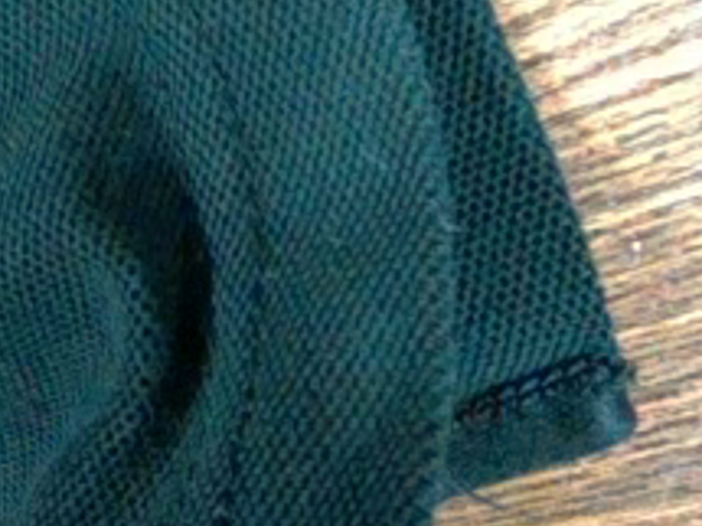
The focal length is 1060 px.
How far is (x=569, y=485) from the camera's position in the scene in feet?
0.293

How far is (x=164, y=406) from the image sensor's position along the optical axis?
0.274ft

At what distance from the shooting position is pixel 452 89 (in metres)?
0.079

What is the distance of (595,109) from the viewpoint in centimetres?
7.9

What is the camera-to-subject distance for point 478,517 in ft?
0.300

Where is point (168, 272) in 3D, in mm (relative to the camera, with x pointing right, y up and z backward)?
(-15, -1, -83)

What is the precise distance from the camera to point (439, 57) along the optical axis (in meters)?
0.078

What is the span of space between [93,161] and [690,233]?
0.045 m

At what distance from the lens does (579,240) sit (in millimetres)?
81

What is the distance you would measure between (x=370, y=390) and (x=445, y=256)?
11 mm

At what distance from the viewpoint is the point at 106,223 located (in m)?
0.083

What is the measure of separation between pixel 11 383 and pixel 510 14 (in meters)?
0.050

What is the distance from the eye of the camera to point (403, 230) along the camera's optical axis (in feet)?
0.256

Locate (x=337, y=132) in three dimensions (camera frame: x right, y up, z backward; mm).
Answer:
(-1, 9, -77)

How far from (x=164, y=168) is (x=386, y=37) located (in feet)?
0.063

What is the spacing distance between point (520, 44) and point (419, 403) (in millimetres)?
27

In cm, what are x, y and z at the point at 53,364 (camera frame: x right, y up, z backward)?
(-2.5, -0.9, -8.7)
